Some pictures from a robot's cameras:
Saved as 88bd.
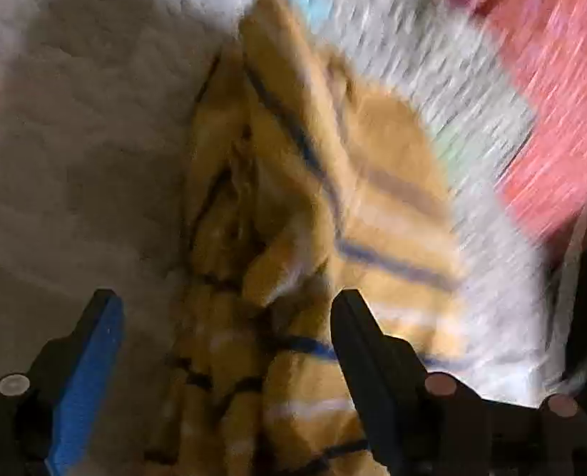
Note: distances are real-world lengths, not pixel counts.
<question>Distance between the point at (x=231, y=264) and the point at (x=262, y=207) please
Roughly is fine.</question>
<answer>1 in.</answer>
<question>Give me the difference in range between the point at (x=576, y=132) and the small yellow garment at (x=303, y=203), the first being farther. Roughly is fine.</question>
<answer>17 in.</answer>
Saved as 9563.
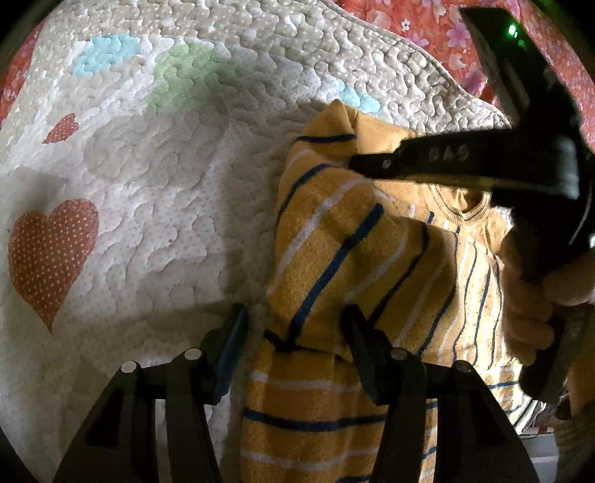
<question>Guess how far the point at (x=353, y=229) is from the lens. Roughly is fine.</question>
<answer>4 in.</answer>
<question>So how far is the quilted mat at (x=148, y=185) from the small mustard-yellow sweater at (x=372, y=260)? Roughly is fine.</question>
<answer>6 in.</answer>
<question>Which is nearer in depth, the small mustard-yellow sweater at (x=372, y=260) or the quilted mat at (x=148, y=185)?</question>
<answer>The small mustard-yellow sweater.</answer>
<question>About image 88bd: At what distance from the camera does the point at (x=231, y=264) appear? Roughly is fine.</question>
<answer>7 in.</answer>
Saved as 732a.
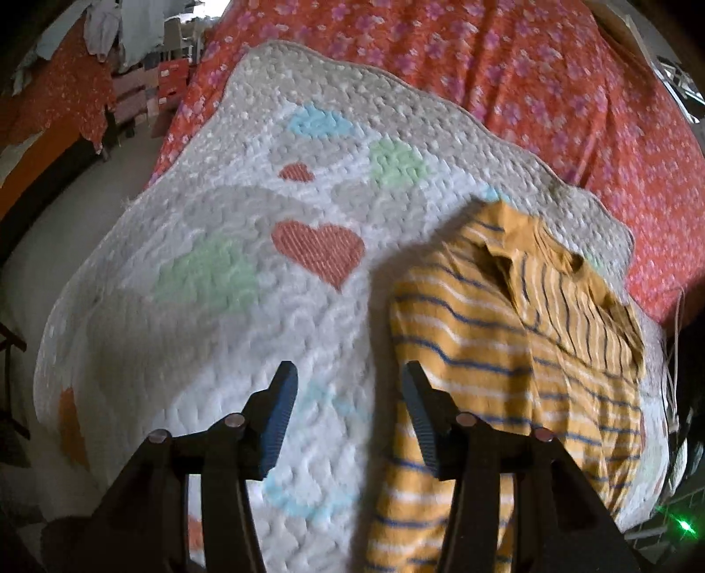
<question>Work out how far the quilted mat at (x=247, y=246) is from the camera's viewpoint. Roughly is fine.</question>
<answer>9 in.</answer>
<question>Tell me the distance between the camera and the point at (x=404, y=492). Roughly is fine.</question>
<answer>6 in.</answer>
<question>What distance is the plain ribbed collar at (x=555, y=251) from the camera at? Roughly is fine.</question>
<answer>15 in.</answer>
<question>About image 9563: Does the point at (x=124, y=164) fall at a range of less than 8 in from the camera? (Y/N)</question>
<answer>Y.</answer>
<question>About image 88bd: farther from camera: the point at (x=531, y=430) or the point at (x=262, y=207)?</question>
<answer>The point at (x=262, y=207).</answer>
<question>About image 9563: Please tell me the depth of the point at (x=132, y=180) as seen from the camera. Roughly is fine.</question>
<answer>5 in.</answer>
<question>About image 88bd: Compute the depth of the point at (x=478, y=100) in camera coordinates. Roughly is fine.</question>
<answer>18 in.</answer>
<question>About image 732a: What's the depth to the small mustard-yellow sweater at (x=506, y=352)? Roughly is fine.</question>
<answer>8 in.</answer>
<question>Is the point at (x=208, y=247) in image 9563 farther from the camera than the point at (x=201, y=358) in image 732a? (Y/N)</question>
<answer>N.</answer>
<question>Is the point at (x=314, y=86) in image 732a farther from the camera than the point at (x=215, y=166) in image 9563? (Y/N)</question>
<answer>Y.</answer>
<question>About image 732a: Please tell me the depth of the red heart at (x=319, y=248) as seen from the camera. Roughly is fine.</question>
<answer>10 in.</answer>
